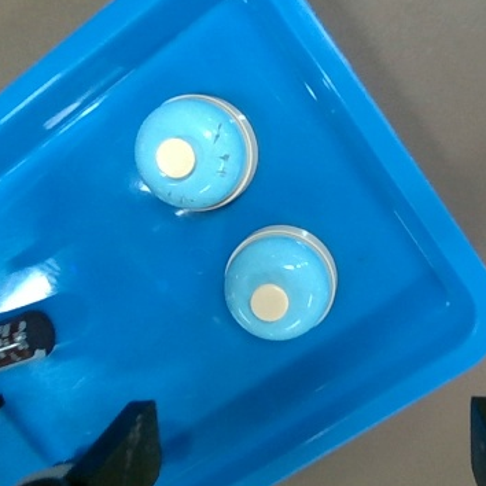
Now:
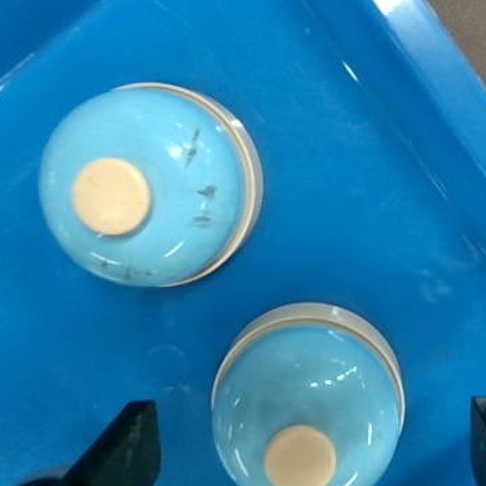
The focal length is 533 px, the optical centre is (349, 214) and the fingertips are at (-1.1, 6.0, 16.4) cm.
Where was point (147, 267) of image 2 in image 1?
[191, 197]
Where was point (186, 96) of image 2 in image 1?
[214, 103]
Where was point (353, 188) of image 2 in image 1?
[312, 161]
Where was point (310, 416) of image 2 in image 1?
[276, 281]
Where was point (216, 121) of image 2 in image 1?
[230, 117]
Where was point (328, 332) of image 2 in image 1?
[291, 240]
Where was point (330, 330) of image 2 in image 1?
[292, 238]
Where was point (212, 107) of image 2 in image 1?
[228, 109]
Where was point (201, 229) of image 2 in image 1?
[220, 178]
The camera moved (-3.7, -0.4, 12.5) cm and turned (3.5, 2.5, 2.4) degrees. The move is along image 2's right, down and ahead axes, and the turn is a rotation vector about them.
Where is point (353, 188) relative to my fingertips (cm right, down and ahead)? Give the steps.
Match in image 1: (312, 161)
Lens distortion: small
Without the rotation = (312, 161) rotated by (-3.5, -2.5, -2.4) degrees = (287, 196)
Disparity in x = 287 - 353 = -66 px
Pixels from centre = 287 - 349 = -62 px
Depth = (focal length · move right - pixels from centre · move ahead) / disparity = (533 · (-3.7) - (-62) · 12.5) / (-66) = (-1972.1 - (-775)) / (-66) = -1197.1 / (-66) = 18.1 cm
Right of the camera = (x - centre x) · depth / focal length = (353 - 349) · 18.1 / 533 = 0.1 cm
Down from the camera = (y - centre y) · depth / focal length = (188 - 214) · 18.1 / 533 = -0.9 cm
Offset = (right, down, depth) - fingertips = (0.1, -0.9, 18.1) - (-1.1, 6.0, 16.4) = (1.2, -6.9, 1.7) cm
Between the fingers? no
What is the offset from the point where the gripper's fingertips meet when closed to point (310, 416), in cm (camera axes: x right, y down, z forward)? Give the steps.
Match in image 1: (276, 281)
Lens distortion: small
Without the rotation = (276, 281) rotated by (-3.5, -2.5, -2.4) degrees = (255, 319)
Disparity in y = 319 - 416 = -97 px
Pixels from centre = 319 - 214 = 105 px
Depth = (focal length · move down - pixels from centre · move ahead) / disparity = (533 · (-0.4) - 105 · 12.5) / (-97) = (-213.2 - 1312.5) / (-97) = -1525.7 / (-97) = 15.7 cm
Right of the camera = (x - centre x) · depth / focal length = (310 - 349) · 15.7 / 533 = -1.1 cm
Down from the camera = (y - centre y) · depth / focal length = (416 - 214) · 15.7 / 533 = 6.0 cm
Offset = (right, down, depth) - fingertips = (-1.1, 6.0, 15.7) - (-1.1, 6.0, 16.4) = (0.0, 0.0, -0.7) cm
Between the fingers? yes
